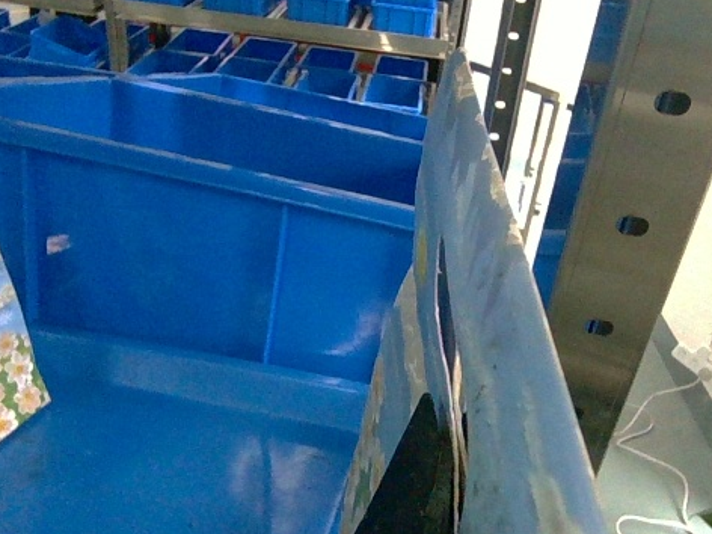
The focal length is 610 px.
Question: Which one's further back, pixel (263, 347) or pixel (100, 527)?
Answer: pixel (263, 347)

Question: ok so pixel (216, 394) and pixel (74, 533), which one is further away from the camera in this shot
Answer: pixel (216, 394)

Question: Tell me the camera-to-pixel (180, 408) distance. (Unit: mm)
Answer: 449

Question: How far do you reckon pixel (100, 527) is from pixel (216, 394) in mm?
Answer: 125

